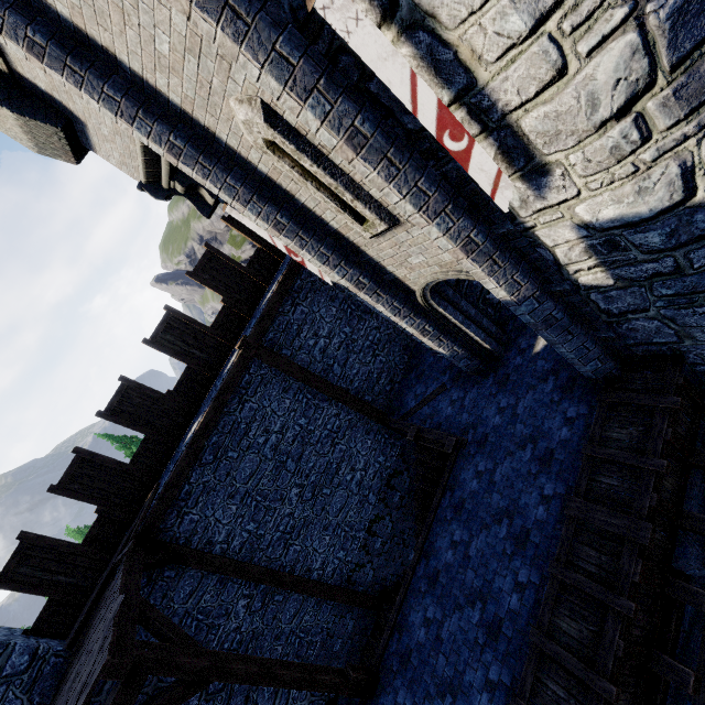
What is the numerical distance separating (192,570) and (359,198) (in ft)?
30.3

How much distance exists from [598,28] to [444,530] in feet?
26.1

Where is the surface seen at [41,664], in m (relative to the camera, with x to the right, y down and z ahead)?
(-5.51, 5.53, 6.24)

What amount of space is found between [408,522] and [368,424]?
12.2 ft

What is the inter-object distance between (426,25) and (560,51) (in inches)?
44.7

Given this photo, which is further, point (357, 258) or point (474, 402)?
point (474, 402)

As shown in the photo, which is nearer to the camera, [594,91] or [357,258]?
[594,91]

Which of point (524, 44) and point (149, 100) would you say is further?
point (149, 100)

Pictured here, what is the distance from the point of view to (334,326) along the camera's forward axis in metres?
10.5

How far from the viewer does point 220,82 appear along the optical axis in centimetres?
460

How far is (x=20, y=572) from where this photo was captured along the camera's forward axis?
7.87 metres

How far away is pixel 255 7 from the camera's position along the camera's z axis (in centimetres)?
325

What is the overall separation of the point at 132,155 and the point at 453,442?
8.80m

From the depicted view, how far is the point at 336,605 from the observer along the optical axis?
411 inches

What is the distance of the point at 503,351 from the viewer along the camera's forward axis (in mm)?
8609

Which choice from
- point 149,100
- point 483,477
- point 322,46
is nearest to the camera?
point 322,46

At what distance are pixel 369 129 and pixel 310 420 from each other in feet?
25.5

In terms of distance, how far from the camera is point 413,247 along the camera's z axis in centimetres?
608

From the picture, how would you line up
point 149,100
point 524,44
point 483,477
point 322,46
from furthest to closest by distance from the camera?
point 483,477
point 149,100
point 322,46
point 524,44

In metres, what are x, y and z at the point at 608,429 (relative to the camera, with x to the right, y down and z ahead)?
(4.35, 1.30, 5.99)

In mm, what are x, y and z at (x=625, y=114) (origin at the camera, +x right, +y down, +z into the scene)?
(2411, -2109, 3117)

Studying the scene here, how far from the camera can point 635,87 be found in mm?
2961

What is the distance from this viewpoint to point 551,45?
113 inches
